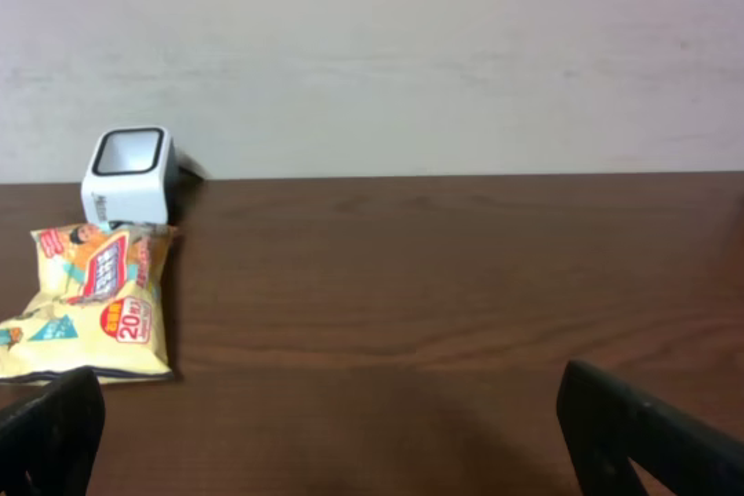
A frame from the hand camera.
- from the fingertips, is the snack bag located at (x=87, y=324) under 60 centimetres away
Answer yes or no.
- Yes.
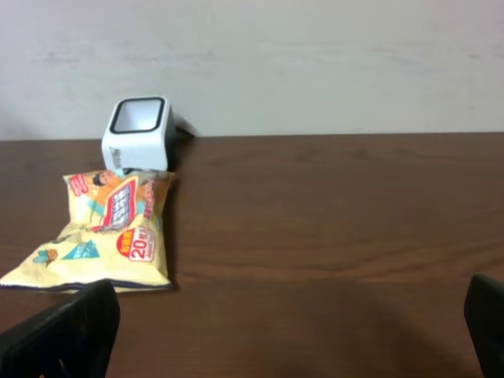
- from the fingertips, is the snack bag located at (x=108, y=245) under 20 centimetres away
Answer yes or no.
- No.
